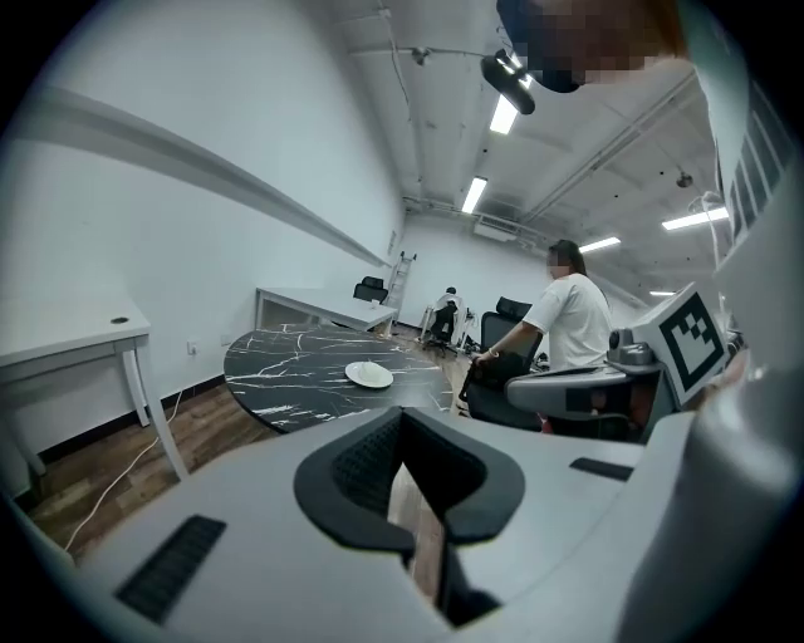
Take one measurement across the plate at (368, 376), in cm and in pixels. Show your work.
Real size ≈ 15.9 cm
Edges: (345, 367), (392, 382)
Apparent size = √((392 - 345)² + (382 - 367)²) = 49 px
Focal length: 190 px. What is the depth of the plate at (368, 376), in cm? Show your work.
Distance from the camera = focal length × real size / apparent size = 190 × 15.9 / 49 = 61.7 cm
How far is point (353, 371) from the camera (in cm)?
58.5
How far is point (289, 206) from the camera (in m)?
1.326
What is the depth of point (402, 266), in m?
4.871
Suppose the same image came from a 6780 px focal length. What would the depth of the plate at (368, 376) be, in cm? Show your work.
Distance from the camera = focal length × real size / apparent size = 6780 × 15.9 / 49 = 2200.0 cm
